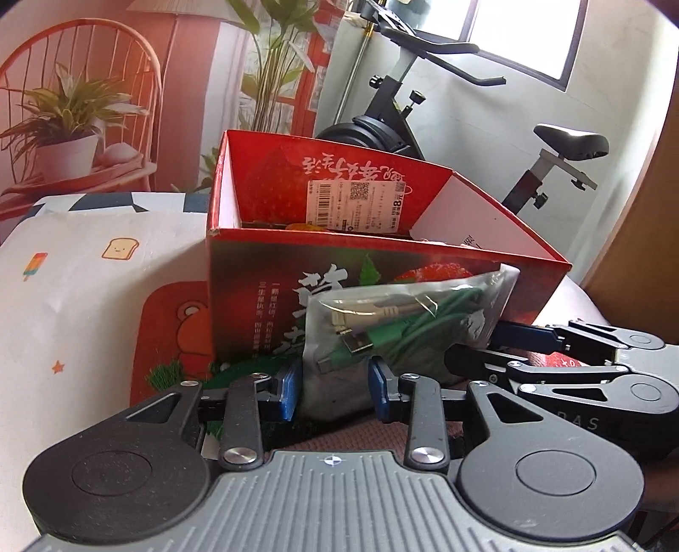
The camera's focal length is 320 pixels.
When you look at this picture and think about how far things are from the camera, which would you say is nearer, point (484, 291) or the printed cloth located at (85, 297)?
Point (484, 291).

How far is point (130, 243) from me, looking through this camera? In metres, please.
About 0.315 metres.

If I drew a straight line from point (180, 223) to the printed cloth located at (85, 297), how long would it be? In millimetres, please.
About 170 millimetres.

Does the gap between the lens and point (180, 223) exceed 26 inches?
No.

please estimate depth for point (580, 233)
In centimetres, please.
About 90.1 centimetres.

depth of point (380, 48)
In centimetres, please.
About 114.1 centimetres.

